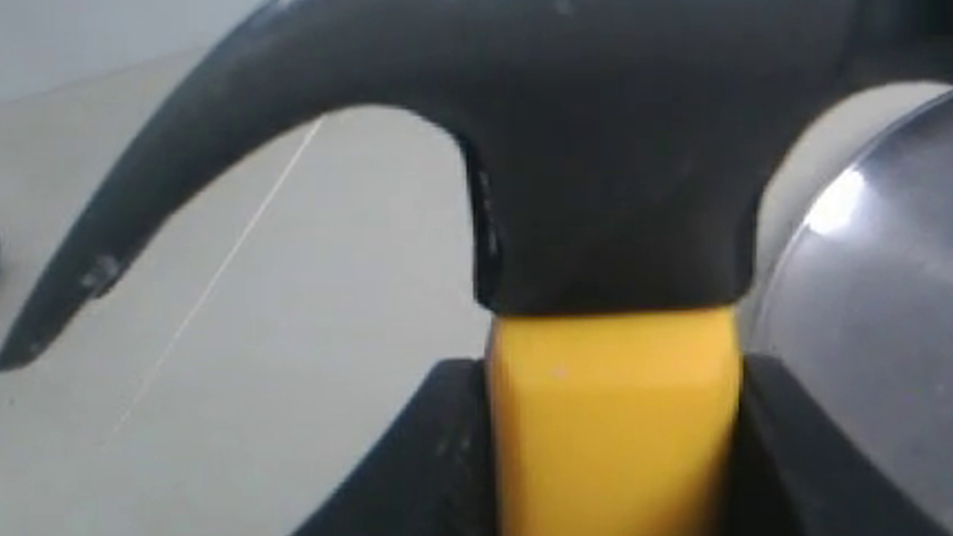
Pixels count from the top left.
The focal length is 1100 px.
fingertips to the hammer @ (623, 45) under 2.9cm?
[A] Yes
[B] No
[B] No
